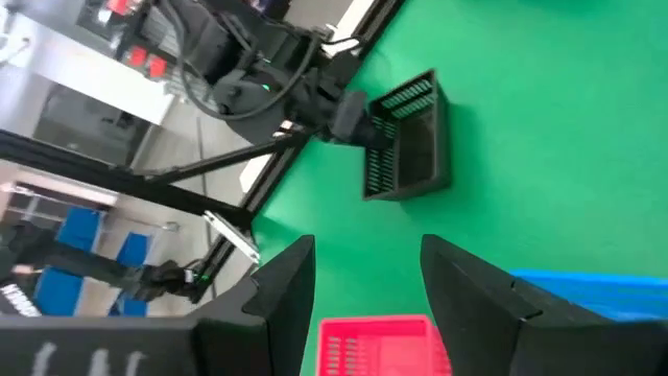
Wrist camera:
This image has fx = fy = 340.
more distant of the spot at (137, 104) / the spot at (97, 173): spot at (137, 104)
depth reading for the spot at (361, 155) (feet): 2
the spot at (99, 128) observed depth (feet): 15
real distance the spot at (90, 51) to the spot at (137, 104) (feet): 3
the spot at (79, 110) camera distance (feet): 15
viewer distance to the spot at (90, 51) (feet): 14
